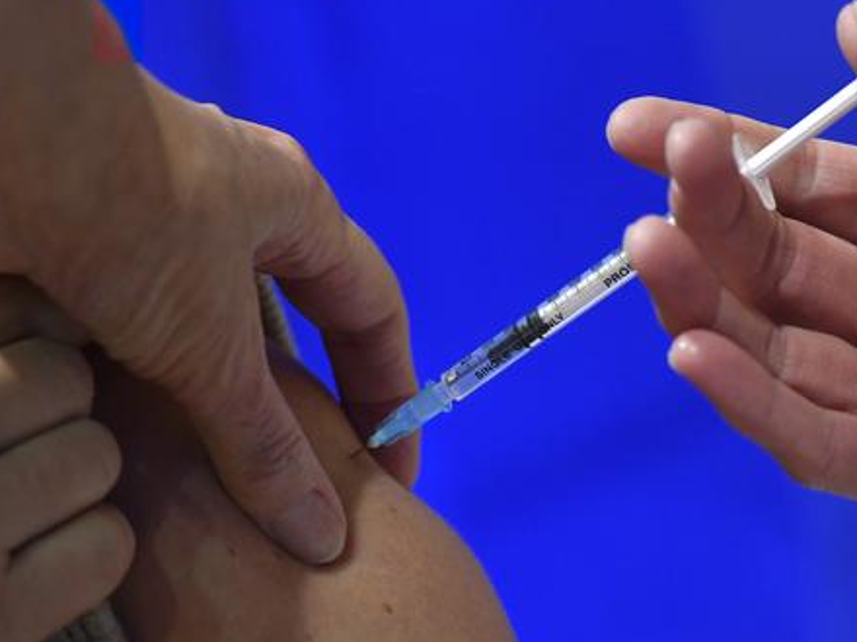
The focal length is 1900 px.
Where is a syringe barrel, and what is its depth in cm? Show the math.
Pixel: (538, 325)
Edges: (448, 390), (630, 261)
Span in the image = sqrt((630 - 448)^2 + (390 - 261)^2) = 223 px
Physical span ≈ 5.2 cm
Distance from the camera = focal length * physical span / span in the image = 1900 * 5.2 / 223 = 44.3 cm
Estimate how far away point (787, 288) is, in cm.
43.7
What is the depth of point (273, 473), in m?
0.401
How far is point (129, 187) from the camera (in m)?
0.352
